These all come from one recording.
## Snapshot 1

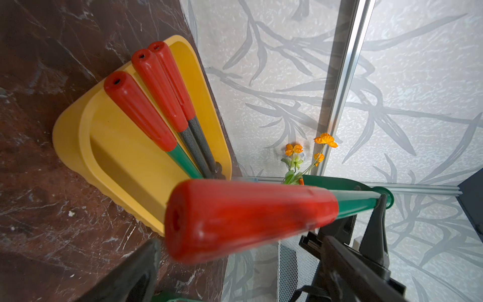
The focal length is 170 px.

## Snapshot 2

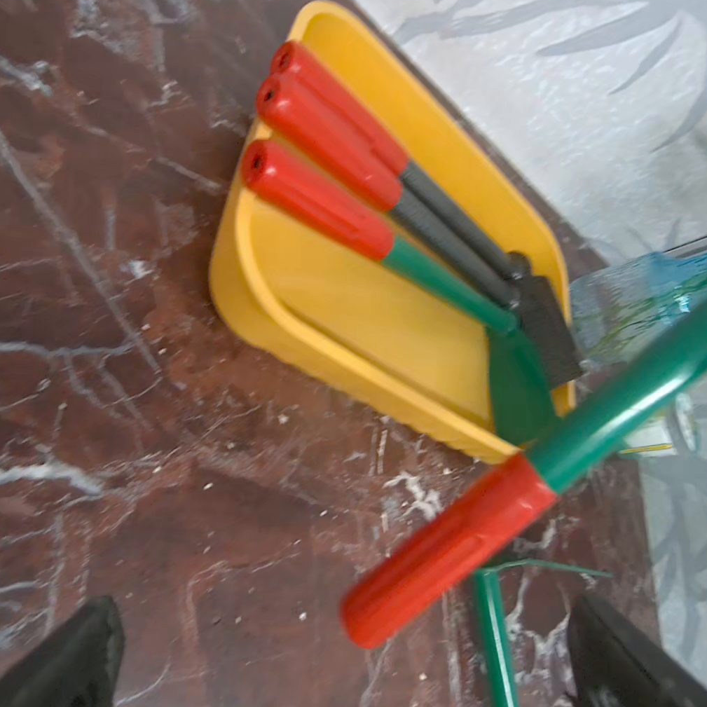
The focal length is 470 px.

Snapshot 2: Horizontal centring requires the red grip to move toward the left.
